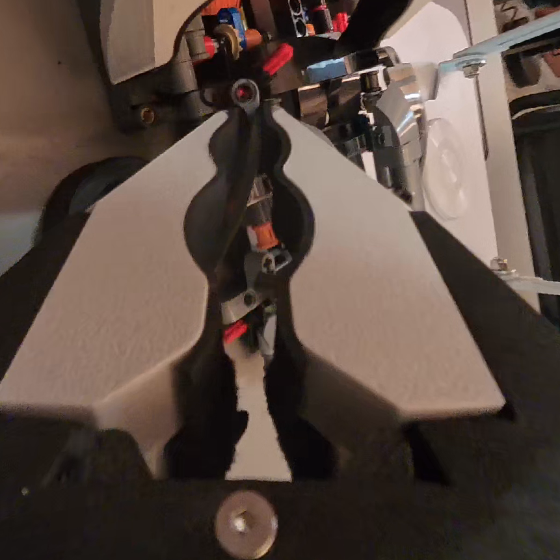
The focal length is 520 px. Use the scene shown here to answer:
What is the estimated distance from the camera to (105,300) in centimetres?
7.8

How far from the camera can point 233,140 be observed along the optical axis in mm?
115

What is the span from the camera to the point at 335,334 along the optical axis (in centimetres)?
7.6

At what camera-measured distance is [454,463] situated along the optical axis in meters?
0.066

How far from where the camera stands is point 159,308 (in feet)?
0.255

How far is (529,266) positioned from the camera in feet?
1.486

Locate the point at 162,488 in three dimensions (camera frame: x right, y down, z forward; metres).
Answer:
(-0.012, 0.020, 0.058)

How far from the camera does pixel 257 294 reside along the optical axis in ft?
0.629

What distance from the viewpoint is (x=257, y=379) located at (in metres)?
0.209

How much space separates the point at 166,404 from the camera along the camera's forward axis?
0.074 m
